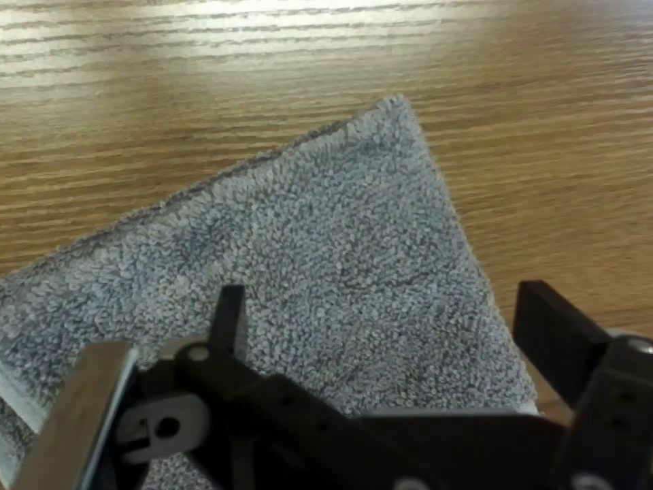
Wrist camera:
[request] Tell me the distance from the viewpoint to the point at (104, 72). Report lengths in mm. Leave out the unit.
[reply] 185
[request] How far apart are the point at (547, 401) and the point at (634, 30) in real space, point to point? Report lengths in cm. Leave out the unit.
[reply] 17.6
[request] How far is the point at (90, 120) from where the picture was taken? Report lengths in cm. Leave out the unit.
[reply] 18.6
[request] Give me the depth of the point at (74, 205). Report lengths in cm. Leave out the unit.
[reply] 18.9
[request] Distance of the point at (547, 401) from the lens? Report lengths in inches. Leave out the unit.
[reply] 9.9
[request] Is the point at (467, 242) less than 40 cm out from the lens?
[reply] Yes.
